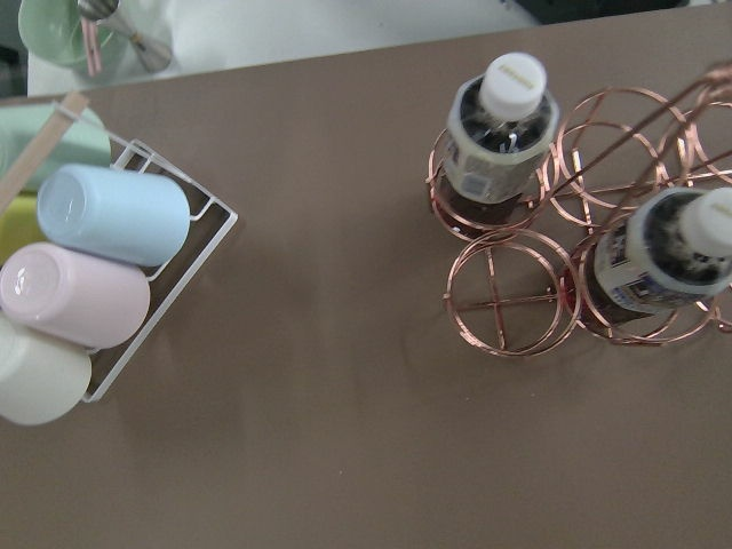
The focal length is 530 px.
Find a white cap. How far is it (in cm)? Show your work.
Location: (515, 82)
Edges: (485, 77), (541, 96)
Size in pixels = √((541 - 485)² + (96 - 77)²) = 59 px
True size ≈ 3.5 cm
Depth = focal length × true size / size in pixels = 530 × 3.5 / 59 = 31.4 cm
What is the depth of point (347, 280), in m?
0.525
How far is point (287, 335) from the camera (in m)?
0.524
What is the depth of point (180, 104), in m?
0.582
